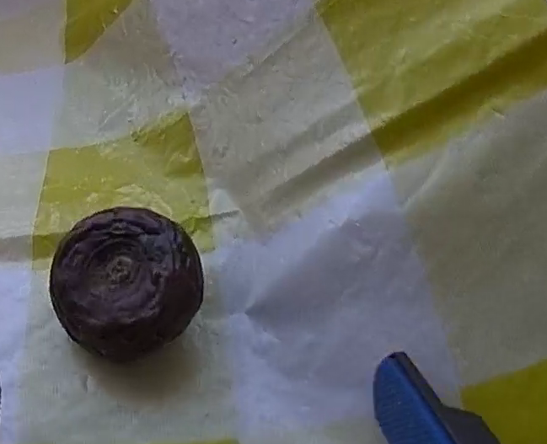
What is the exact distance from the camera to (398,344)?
125 mm

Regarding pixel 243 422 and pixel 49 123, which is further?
pixel 49 123

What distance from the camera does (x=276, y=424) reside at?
12.6 centimetres

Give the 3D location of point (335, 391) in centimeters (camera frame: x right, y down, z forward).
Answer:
(1.7, 4.4, 13.0)

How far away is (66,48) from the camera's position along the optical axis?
8.60 inches

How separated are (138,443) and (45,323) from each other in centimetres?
4.5

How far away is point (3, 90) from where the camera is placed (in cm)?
20.2

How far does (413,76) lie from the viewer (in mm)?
126

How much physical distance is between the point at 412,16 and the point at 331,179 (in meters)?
0.049

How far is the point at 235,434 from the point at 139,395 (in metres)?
0.027

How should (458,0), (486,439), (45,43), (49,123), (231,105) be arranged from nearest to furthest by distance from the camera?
(486,439) < (458,0) < (231,105) < (49,123) < (45,43)

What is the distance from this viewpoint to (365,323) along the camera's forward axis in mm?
130

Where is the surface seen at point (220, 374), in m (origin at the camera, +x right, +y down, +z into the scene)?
(-0.013, 0.040, 0.133)

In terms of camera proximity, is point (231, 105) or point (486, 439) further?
point (231, 105)

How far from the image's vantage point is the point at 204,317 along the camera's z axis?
5.63 inches

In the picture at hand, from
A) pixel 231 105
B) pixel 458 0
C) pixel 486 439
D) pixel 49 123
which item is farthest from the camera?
pixel 49 123

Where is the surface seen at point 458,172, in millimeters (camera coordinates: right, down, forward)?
(45, -12, 119)

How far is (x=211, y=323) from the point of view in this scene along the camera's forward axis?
0.142 metres

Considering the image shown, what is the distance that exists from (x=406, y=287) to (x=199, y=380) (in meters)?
0.058

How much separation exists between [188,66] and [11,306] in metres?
0.100

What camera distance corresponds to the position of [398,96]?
12.9 cm

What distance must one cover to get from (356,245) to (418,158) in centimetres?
2.7

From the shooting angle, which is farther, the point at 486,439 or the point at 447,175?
the point at 447,175
